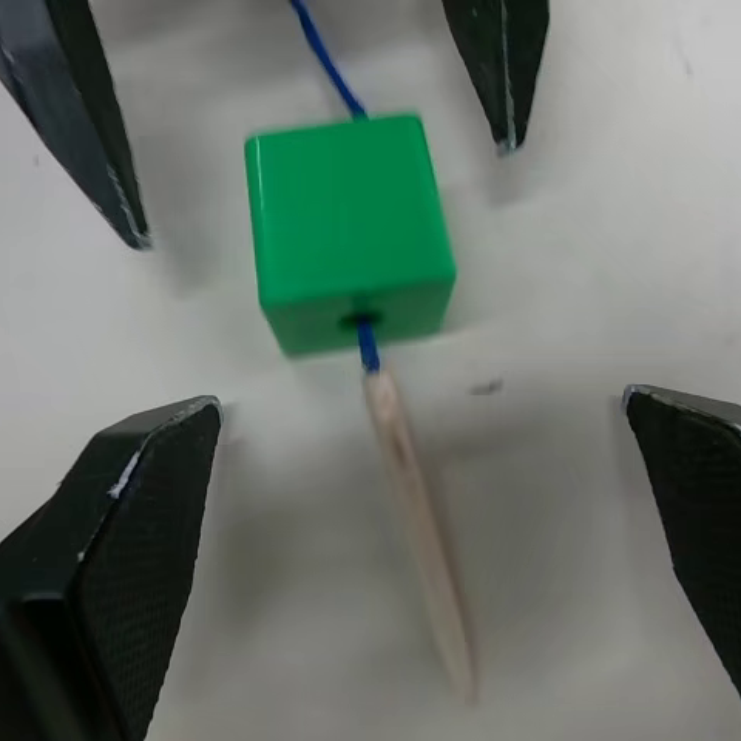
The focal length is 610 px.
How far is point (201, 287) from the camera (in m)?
0.116
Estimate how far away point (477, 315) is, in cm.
11.3
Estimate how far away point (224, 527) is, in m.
0.102
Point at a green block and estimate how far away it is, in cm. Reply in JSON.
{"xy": [351, 235], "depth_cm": 9.0}
